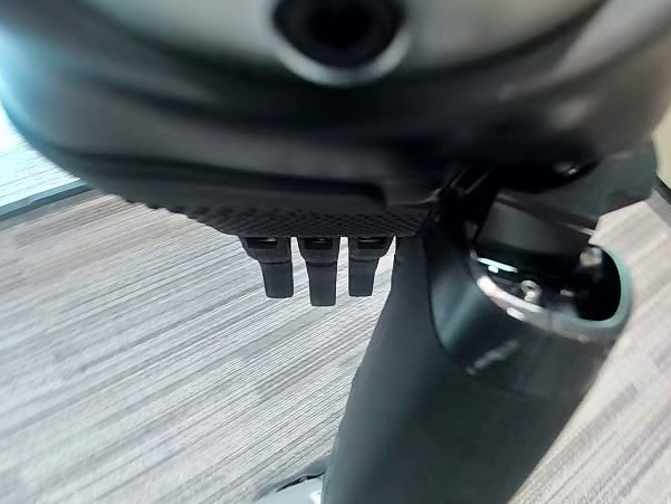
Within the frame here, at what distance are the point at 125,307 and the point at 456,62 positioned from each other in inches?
28.68

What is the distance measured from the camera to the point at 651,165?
0.206 ft

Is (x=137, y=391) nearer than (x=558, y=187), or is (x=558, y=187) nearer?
(x=558, y=187)

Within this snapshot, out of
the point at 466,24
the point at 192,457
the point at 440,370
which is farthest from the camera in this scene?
the point at 192,457

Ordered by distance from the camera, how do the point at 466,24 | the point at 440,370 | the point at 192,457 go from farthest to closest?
1. the point at 192,457
2. the point at 440,370
3. the point at 466,24

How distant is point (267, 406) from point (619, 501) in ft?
2.27

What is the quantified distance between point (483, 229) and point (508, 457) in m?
0.05

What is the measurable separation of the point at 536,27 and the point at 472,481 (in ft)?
0.29

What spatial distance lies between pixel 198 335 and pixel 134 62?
0.65 metres

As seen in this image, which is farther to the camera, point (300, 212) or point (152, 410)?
point (152, 410)

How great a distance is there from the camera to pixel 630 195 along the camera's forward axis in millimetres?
62

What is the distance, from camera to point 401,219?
0.07m

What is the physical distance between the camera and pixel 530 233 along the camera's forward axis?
0.06m

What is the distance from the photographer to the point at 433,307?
0.07 meters

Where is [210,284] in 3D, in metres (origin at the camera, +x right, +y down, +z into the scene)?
(-0.244, 0.065, 0.676)

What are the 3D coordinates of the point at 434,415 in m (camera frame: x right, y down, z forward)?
(0.022, 0.036, 0.071)

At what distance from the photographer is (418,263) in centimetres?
7.5

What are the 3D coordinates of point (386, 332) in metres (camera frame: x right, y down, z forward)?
(0.013, 0.021, 0.086)

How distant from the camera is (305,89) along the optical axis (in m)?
0.05

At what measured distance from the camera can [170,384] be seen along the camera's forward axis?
23.09 inches

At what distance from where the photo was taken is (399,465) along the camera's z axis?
88mm

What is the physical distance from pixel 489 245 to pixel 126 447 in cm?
67.5
